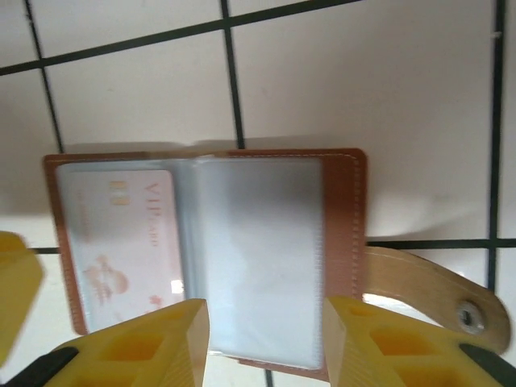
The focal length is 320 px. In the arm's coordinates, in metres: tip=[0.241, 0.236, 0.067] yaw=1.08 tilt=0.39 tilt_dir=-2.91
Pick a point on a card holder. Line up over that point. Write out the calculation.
Card holder: pixel (343, 210)
Spot straight below the gripper: (292, 255)
Gap right in the image: about 0.020 m
Gap up in the image: about 0.021 m
Image right, in the arm's axes = (cos(yaw), sin(yaw)) = (cos(1.08), sin(1.08)) = (0.471, 0.882)
Image up, in the arm's axes = (-sin(yaw), cos(yaw)) = (-0.882, 0.471)
Move = gap right * image right + gap up * image up = 0.020 * (0.471, 0.882) + 0.021 * (-0.882, 0.471) = (-0.009, 0.028) m
Goal = tip + move = (0.241, 0.236) + (-0.009, 0.028) = (0.232, 0.264) m
Length of the move = sqrt((-0.009)^2 + 0.028^2) = 0.029 m
Lined up to begin with (within 0.02 m)? 0.029 >= 0.02, so no
